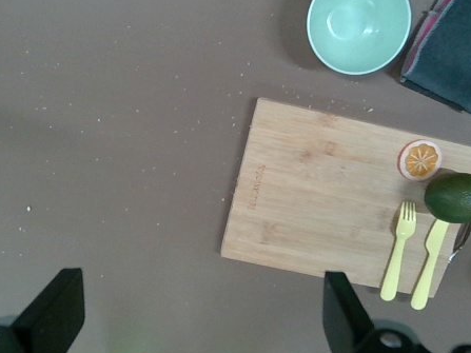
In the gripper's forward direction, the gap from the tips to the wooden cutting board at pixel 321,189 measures 15 in.
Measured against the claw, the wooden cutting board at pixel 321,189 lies right.
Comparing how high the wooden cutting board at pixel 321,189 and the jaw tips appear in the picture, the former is higher.
